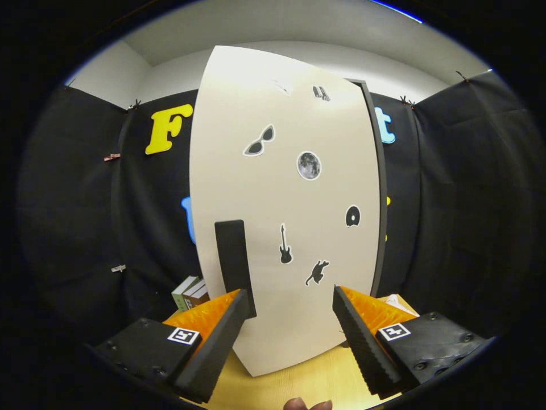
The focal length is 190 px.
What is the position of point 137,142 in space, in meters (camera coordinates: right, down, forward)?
(-0.795, -0.425, 0.814)

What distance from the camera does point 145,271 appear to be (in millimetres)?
780

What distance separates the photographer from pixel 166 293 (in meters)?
0.808

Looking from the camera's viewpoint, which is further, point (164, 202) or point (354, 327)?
point (164, 202)

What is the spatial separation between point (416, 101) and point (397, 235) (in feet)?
3.479

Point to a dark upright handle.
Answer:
[232, 259]

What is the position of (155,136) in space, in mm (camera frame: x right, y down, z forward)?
(-659, -436, 821)

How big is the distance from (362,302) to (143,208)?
3.302 feet

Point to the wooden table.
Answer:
[306,384]

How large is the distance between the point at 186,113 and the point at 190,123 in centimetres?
9.3

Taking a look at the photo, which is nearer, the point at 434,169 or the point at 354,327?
the point at 354,327

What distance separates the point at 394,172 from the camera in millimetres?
837

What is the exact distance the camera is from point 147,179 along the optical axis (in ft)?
2.708

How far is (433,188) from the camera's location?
0.752 m

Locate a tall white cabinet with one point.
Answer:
(284, 205)

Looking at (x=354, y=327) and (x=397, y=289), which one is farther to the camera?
(x=397, y=289)

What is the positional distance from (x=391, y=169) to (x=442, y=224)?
0.473 meters

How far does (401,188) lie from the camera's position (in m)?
0.837

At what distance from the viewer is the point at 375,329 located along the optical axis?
7.0cm

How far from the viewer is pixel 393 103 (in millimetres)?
795
